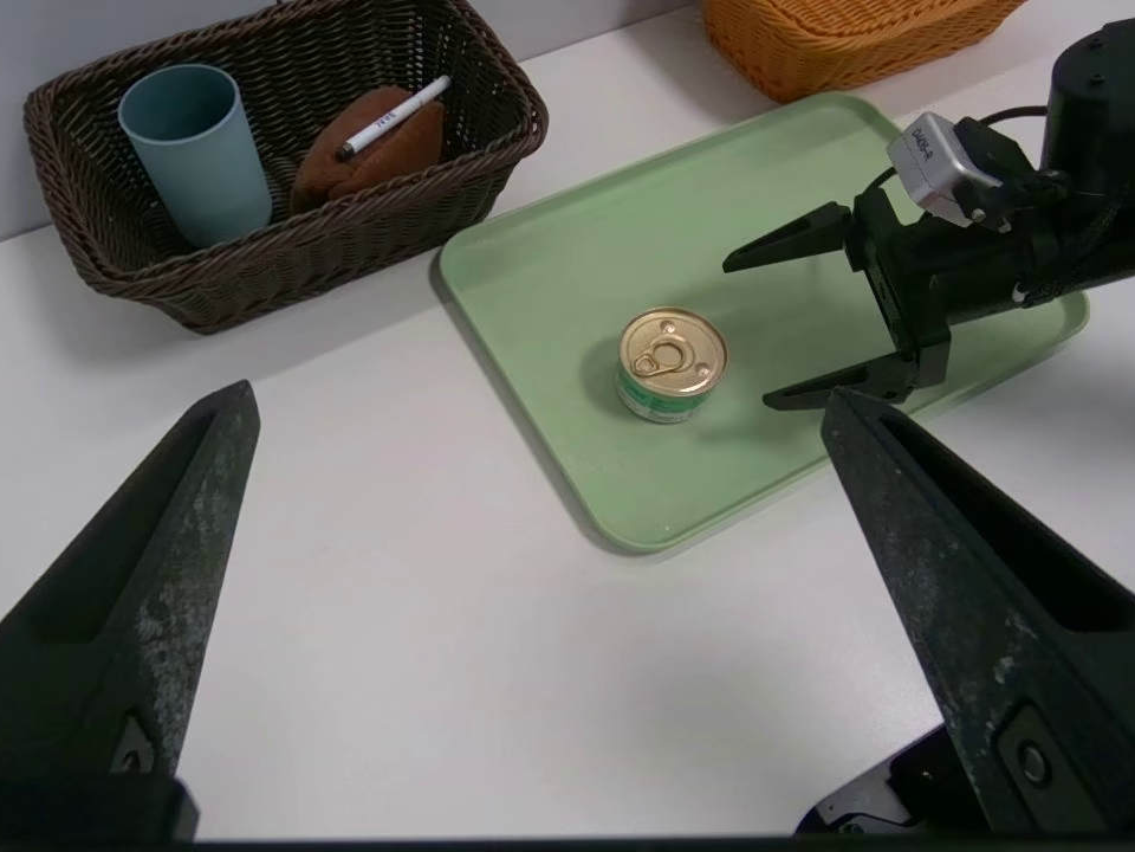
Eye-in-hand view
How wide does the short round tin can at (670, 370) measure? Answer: Somewhere near 6.3 cm.
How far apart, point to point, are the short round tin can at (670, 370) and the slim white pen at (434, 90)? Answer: Roughly 26.0 cm.
